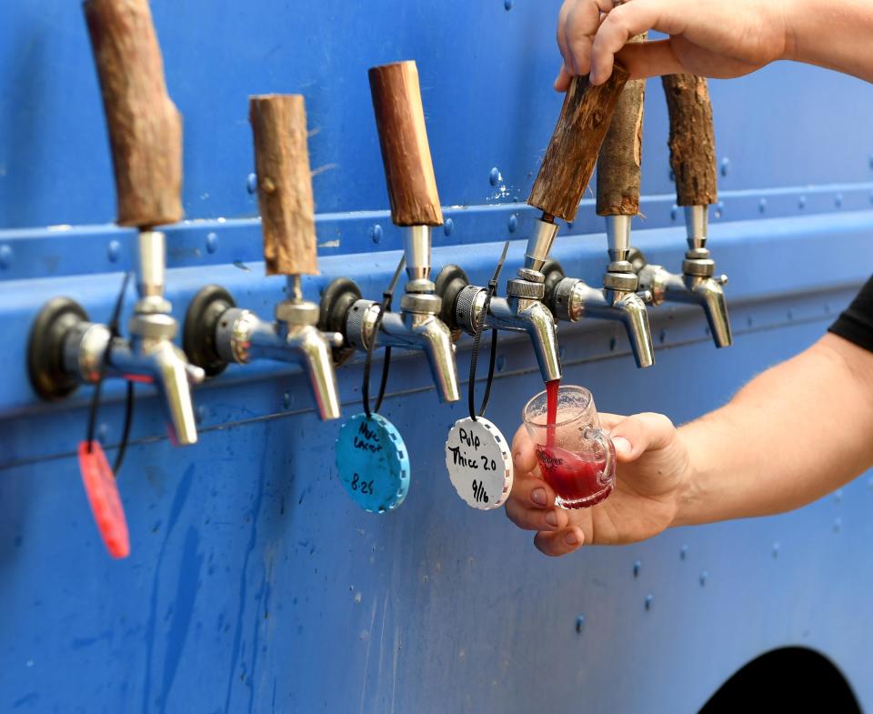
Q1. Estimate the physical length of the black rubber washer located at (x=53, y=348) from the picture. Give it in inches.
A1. 2.4 in

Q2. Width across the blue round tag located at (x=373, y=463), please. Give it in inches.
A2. 2.7 in

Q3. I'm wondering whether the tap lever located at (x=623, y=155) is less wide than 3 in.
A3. yes

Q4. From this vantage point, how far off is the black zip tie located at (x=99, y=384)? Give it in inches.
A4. 41.5 in

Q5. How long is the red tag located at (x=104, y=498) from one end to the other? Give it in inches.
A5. 2.8 in

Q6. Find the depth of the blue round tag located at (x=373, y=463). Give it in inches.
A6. 47.5 in

